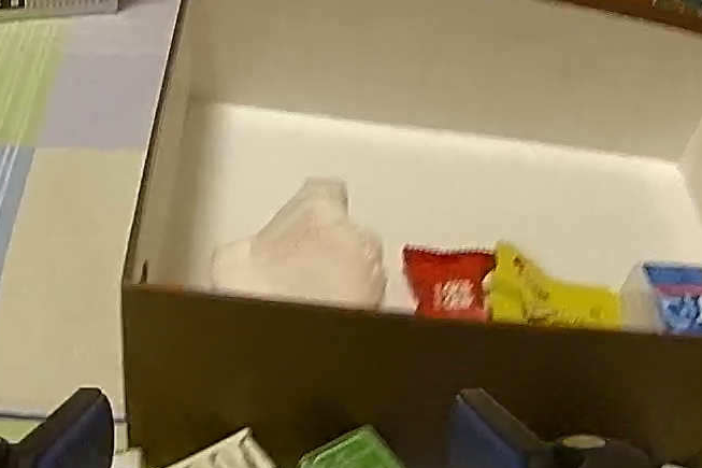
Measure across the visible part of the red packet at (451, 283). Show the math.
Real size ≈ 3.9 cm
Opposite edges: (407, 281), (485, 286)
Size in the image = √((485 - 407)² + (286 - 281)²) = 78 px
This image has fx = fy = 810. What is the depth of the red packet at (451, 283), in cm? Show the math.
Depth = focal length × real size / size in the image = 810 × 3.9 / 78 = 40.5 cm
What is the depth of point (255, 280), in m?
0.357
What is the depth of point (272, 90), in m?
0.484
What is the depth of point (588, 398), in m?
0.281
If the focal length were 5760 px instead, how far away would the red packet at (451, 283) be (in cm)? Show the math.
Depth = focal length × real size / size in the image = 5760 × 3.9 / 78 = 288.0 cm
